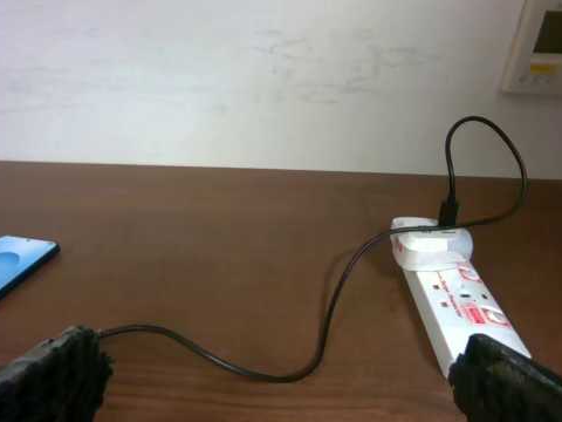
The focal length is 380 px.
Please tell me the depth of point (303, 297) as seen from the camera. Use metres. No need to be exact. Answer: about 0.36 metres
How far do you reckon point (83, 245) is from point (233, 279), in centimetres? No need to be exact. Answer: about 18 centimetres
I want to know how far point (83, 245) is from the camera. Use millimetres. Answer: about 424 millimetres
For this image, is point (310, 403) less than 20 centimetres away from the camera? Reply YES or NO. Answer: NO
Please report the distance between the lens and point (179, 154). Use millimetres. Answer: about 621 millimetres
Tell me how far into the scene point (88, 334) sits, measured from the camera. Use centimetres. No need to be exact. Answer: about 9 centimetres
